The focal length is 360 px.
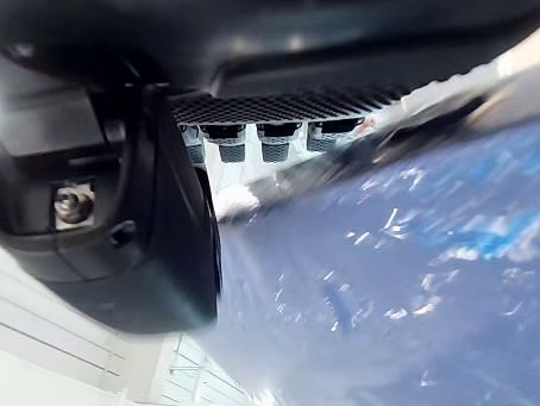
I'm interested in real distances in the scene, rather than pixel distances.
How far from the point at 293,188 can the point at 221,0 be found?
63mm

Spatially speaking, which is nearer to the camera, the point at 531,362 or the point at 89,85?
the point at 89,85

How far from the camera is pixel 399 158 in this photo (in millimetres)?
89

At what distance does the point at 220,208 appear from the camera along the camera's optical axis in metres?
0.116

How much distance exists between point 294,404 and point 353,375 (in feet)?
0.172

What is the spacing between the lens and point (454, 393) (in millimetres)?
116

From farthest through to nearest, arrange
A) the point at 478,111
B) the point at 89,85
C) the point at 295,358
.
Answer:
the point at 295,358 → the point at 478,111 → the point at 89,85

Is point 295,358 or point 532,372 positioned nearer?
point 532,372

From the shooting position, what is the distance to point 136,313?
0.197ft

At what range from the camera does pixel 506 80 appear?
8.4cm

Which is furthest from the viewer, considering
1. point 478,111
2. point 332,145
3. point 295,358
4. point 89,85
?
point 295,358

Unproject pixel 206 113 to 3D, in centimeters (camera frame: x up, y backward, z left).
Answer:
(1.7, -6.7, 1.2)

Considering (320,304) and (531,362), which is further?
(320,304)

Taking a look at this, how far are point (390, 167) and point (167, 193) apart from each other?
0.057 m

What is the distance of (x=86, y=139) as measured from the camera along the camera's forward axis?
0.153 ft

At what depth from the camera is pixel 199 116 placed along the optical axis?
0.067 meters

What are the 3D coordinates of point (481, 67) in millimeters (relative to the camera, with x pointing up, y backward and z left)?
(24, -68, -37)

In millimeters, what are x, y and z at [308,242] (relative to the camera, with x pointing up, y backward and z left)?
(-12, -107, -11)

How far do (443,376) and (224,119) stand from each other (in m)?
0.104

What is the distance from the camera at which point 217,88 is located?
0.055 m

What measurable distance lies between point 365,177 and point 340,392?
9.8 centimetres

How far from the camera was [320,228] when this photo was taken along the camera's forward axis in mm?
102

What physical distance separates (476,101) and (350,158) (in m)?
0.029
